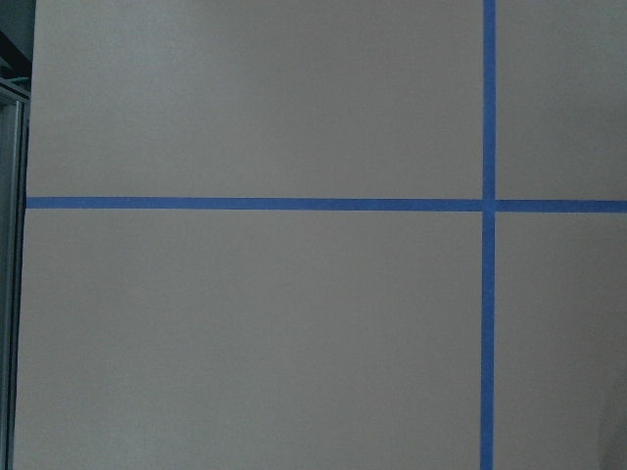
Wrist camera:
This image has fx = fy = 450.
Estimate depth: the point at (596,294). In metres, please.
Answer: The camera is 0.354 metres from the point at (596,294).
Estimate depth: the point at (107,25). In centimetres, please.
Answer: Close to 40.2 centimetres.
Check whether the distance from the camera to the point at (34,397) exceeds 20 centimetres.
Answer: Yes.
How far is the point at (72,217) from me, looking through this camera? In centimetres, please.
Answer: 39.6 centimetres from the camera.
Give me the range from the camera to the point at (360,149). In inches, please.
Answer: 14.8 inches, roughly.
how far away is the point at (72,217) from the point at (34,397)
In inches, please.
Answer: They're about 6.2 inches apart.
